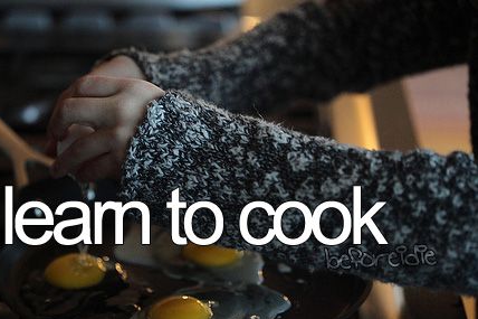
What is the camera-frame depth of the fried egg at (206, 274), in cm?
73.3
